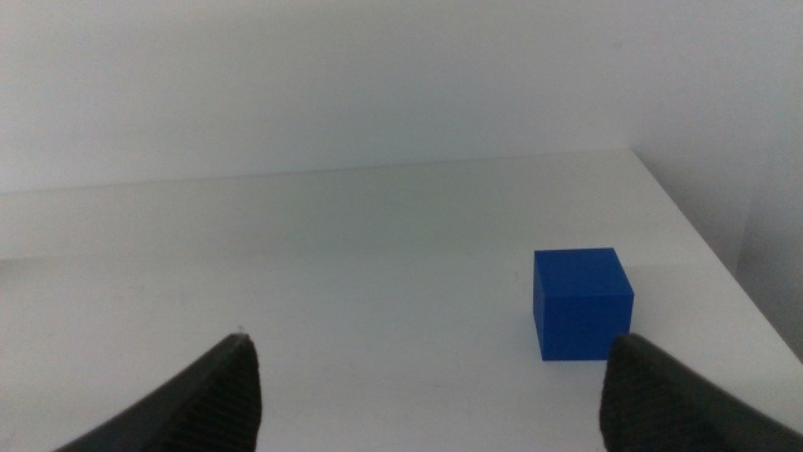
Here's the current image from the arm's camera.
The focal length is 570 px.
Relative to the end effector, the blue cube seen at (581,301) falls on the right.
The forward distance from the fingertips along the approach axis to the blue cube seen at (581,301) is 0.19 m.
